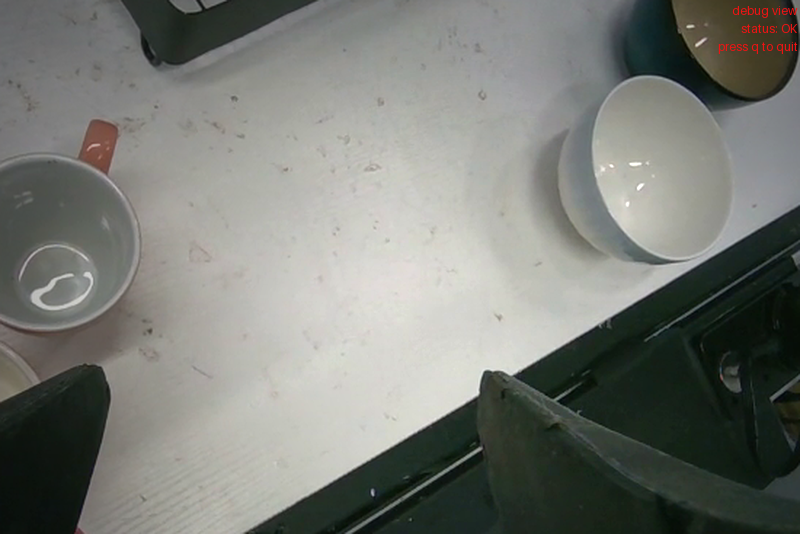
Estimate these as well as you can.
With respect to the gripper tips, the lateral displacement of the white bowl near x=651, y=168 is twenty-three centimetres to the right.
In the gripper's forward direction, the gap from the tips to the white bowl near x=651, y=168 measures twenty-six centimetres.
